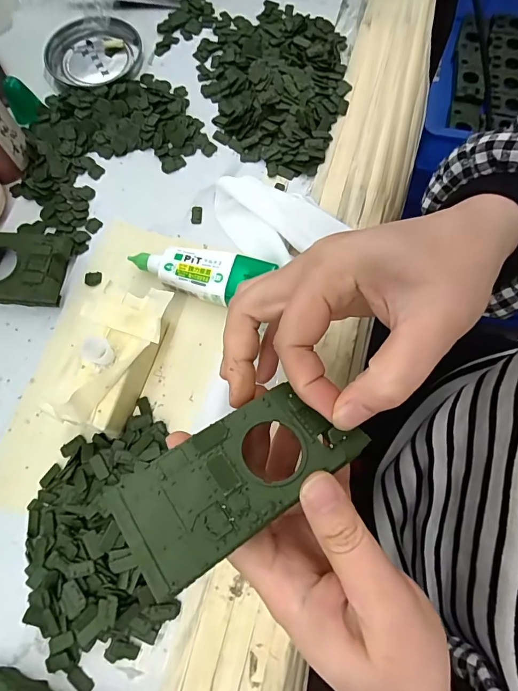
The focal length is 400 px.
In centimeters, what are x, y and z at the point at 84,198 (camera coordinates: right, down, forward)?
(-13.0, -10.9, 29.8)

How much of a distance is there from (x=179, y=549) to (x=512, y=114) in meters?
0.799

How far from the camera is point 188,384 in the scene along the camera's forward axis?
25.5cm

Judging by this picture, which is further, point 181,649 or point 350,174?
point 350,174

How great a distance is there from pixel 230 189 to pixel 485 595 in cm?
28.5

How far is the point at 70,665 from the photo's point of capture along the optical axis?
8.17 inches

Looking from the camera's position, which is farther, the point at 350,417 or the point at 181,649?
the point at 181,649

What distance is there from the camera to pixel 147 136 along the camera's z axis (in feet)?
1.021

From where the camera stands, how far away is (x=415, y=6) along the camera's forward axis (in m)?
0.350

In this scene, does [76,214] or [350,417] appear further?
[76,214]

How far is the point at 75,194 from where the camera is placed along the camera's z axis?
0.977 ft

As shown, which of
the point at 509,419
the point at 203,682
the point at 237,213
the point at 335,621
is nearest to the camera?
the point at 335,621

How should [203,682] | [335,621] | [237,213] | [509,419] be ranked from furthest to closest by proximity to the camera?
[237,213] > [509,419] > [203,682] > [335,621]

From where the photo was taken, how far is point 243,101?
0.316 m

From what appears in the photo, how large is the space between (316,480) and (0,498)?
193 mm

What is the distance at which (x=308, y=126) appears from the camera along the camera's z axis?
0.990 feet

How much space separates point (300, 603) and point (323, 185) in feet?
0.848

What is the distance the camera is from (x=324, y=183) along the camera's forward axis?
0.961ft

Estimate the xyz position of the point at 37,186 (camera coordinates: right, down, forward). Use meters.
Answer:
(-0.163, -0.117, 0.295)

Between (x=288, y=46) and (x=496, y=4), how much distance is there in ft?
2.051

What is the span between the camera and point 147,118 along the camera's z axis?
0.313 meters

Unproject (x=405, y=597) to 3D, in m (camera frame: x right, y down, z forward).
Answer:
(0.055, 0.095, 0.151)

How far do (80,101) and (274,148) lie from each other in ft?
0.521
